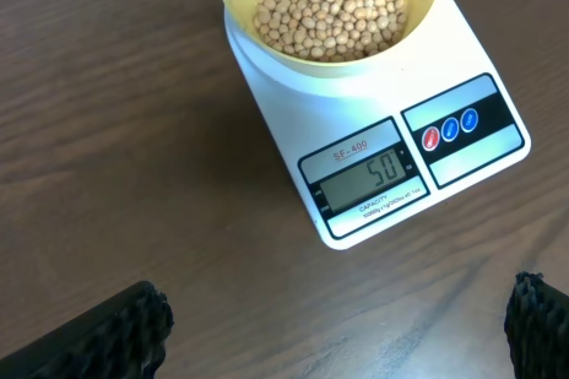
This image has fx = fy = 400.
Left of the end effector or right of it, where's the display at column 377, row 172?
=> right
Do you know how far the fingertips are from the white scale at column 390, row 145? Roughly is fine. Don't use digits.
=> seventeen centimetres
How far does the hand need to go straight ahead to be even with the display at column 377, row 172? Roughly is fine. Don't use digits.
=> fifteen centimetres
